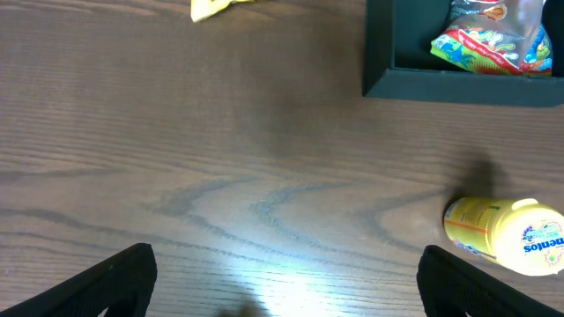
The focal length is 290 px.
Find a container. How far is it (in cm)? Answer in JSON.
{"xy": [508, 230], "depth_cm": 21.3}
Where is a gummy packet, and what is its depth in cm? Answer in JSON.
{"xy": [494, 40], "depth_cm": 26.7}
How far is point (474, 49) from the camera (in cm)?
27.5
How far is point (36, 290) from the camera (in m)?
0.304
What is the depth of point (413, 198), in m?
0.305
